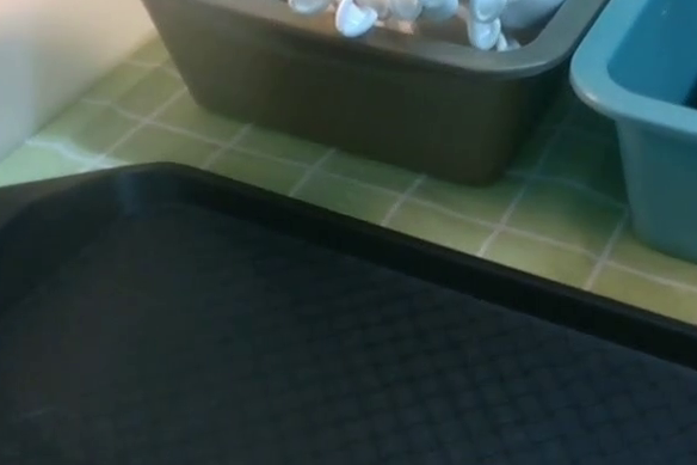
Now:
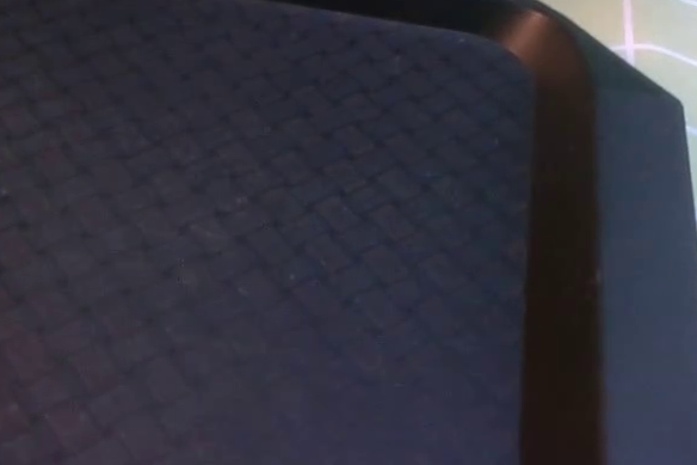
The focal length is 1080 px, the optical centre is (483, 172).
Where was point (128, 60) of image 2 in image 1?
[625, 436]
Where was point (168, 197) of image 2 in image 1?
out of view
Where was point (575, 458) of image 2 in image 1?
out of view
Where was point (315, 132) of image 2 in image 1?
out of view
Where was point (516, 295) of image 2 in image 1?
out of view
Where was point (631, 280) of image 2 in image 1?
out of view
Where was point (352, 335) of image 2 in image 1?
out of view
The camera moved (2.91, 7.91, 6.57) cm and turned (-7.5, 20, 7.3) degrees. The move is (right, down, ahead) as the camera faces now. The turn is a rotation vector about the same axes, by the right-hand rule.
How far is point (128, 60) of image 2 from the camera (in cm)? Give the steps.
Match in image 1: (625, 436)
Lens distortion: small
Corrected for the turn = (625, 436) rotated by (7.5, -20, -7.3) degrees = (268, 295)
Parallax in y = 295 - 60 = 235 px
Pixels from centre = 295 - 172 = 123 px
Depth = (focal length * move down - pixels from centre * move ahead) / parallax = (1080 * 7.91 - 123 * 6.57) / 235 = (8542.8 - 808.11) / 235 = 7734.69 / 235 = 32.9 cm
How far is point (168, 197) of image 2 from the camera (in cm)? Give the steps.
Match in image 1: out of view, so can't triangulate
Depth ≈ 29.1 cm
